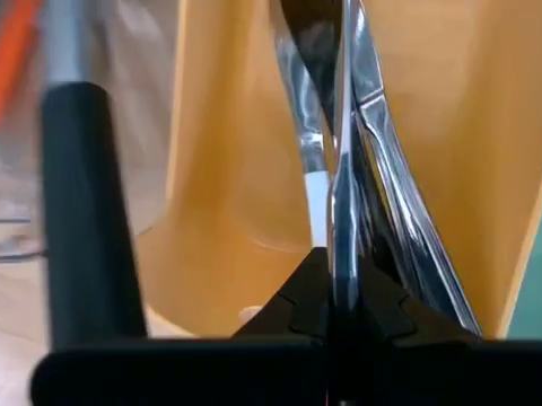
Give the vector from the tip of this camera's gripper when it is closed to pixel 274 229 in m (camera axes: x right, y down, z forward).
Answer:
(-0.017, -0.003, 0.096)

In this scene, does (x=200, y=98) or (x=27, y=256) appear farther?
(x=27, y=256)

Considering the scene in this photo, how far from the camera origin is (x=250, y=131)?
197mm

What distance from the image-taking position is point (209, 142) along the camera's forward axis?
0.184 m

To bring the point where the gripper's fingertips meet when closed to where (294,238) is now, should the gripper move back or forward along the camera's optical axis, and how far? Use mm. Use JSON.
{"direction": "forward", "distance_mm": 93}

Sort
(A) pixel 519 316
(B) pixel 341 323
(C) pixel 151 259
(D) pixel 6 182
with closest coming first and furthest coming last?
(B) pixel 341 323 → (C) pixel 151 259 → (A) pixel 519 316 → (D) pixel 6 182

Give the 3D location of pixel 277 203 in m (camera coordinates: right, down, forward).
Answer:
(0.004, 0.000, 0.201)

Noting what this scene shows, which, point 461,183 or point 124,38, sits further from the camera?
point 124,38

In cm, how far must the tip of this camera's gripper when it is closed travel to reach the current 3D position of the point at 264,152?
10.3

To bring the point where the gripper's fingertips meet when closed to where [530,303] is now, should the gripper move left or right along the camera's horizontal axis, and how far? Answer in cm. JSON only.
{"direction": "right", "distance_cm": 12.2}

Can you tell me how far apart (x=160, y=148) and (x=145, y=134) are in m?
0.012

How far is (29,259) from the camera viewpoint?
0.263 m

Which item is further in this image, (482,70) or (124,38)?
(124,38)

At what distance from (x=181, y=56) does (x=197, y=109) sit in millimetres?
24

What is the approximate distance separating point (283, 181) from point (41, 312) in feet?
0.668

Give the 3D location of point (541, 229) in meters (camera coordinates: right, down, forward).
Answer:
(0.141, 0.014, 0.178)

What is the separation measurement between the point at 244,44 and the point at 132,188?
0.110 metres

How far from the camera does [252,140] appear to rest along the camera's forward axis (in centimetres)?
19.8

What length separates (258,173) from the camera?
0.201 meters

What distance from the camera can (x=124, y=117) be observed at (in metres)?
0.222

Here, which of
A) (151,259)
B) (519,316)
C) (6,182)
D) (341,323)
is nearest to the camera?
(341,323)

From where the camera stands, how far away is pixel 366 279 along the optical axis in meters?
0.080

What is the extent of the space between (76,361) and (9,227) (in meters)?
0.276

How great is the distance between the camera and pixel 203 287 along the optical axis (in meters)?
0.166

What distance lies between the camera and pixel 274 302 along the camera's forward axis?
0.070m

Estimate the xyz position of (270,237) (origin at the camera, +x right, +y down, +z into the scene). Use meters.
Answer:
(0.000, 0.019, 0.204)

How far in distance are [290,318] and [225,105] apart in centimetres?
14.6
